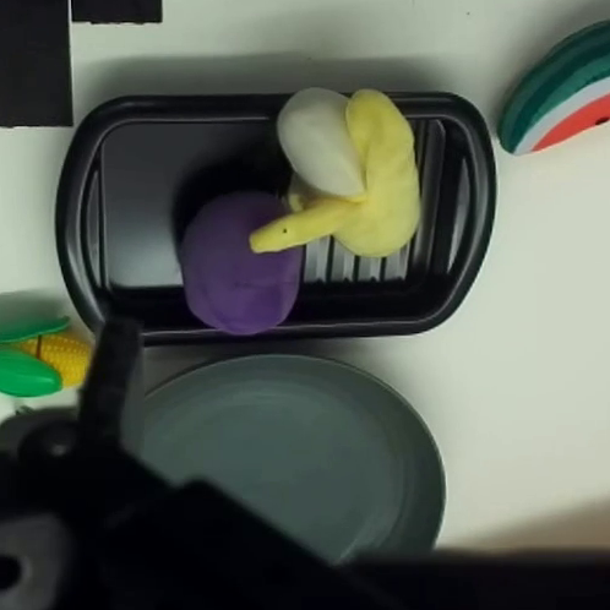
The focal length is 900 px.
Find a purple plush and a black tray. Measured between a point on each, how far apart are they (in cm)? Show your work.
Purple plush: at (238, 281), depth ~ 48.4 cm
Black tray: at (168, 150), depth ~ 51.2 cm
Gap across the image ~ 8.3 cm
Depth gap = 51.2 - 48.4 = 2.8 cm
Distance = sqrt(gap across the image**2 + depth gap**2) = sqrt(8.3**2 + 2.8**2) = 8.8 cm
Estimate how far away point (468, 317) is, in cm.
59.3
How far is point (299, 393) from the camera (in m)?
0.590
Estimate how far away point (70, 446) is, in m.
0.114
